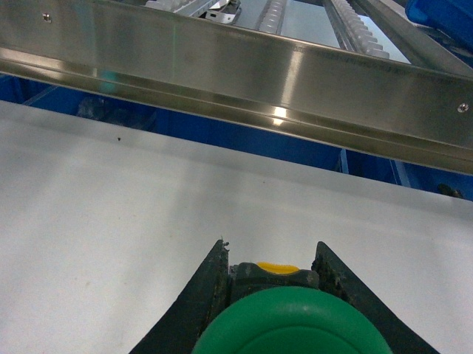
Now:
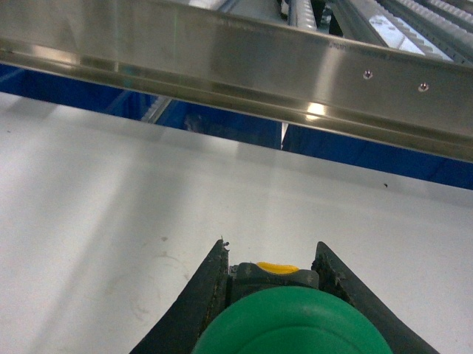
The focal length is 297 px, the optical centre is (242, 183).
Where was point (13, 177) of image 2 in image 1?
out of view
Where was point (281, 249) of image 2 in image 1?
[77, 218]
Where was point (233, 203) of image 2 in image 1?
[46, 174]
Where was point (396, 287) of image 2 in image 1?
[188, 256]
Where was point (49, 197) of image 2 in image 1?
out of view
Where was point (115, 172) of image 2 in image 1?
out of view
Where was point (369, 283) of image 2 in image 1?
[160, 252]
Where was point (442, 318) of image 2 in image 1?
hidden
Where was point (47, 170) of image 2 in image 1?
out of view
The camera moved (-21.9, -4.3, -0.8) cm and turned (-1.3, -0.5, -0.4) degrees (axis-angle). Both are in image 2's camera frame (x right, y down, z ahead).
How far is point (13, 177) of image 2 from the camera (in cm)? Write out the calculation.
Same point in image 1: out of view, so can't triangulate
Depth by eye ≈ 33.8 cm
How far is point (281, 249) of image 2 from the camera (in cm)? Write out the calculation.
Same point in image 1: (77, 218)
Lens distortion: small
Without the rotation = (77, 218) rotated by (1.3, 0.5, 0.4) degrees = (81, 210)
Shift in x = 81 − 281 = -200 px
Pixels from centre = 81 − 242 = -161 px
Depth = (focal length × move right − pixels from centre × move ahead) ÷ shift = (297 × (-21.9) − (-161) × (-0.8)) ÷ (-200) = (-6504.3 − 128.8) ÷ (-200) = -6633.1 ÷ (-200) = 33.2 cm
